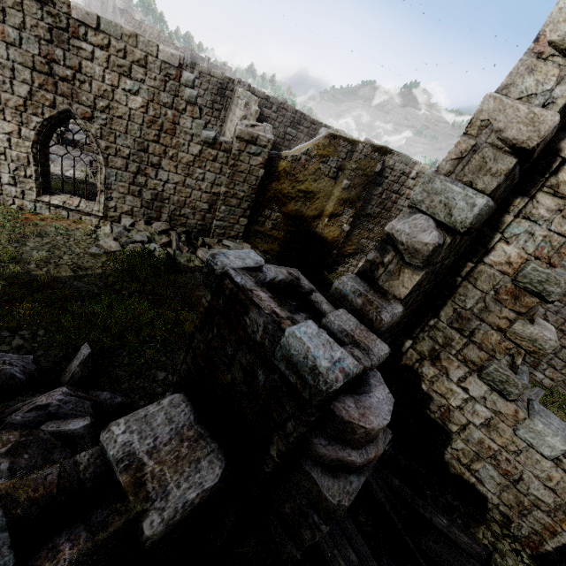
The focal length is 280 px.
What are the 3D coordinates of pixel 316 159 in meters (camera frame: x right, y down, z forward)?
(1.34, -4.99, 11.45)

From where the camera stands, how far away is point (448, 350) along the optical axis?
6039mm

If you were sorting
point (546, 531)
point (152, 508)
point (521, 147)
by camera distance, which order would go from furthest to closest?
point (546, 531) → point (521, 147) → point (152, 508)

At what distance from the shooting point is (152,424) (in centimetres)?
210

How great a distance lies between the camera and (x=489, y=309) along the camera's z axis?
5.49 metres

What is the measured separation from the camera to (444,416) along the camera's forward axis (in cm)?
628

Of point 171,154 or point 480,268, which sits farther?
point 171,154

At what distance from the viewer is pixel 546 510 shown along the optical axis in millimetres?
5344

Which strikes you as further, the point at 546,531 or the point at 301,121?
the point at 301,121

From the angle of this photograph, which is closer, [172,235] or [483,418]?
[483,418]

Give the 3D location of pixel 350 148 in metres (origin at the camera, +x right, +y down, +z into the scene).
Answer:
(2.77, -5.52, 11.58)

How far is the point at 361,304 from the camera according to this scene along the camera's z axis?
10.4 feet

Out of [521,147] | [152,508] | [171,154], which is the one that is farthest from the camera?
[171,154]

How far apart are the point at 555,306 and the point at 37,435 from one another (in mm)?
16491

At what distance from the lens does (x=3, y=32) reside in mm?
7660

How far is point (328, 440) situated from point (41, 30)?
1217 centimetres

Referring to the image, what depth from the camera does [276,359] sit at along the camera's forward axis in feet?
6.21

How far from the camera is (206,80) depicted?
55.4ft

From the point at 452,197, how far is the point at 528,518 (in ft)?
22.1

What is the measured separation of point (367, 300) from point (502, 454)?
17.5 ft

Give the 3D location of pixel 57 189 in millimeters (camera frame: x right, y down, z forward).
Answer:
(-9906, -4090, 12406)

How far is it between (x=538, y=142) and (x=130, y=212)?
11.9 meters

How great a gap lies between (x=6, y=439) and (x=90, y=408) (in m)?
1.34
